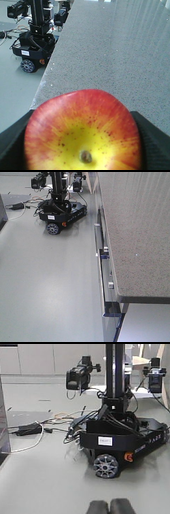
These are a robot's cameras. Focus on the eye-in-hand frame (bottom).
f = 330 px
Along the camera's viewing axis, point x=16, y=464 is 2.15 m out.
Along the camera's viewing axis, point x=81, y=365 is 2.30 m out.
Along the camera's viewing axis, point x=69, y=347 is 3.88 m out.
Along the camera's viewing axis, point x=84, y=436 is 1.94 m out.
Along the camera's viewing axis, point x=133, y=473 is 1.99 m out.
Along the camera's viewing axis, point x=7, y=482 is 1.95 m out.
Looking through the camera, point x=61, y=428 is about 2.72 m away.
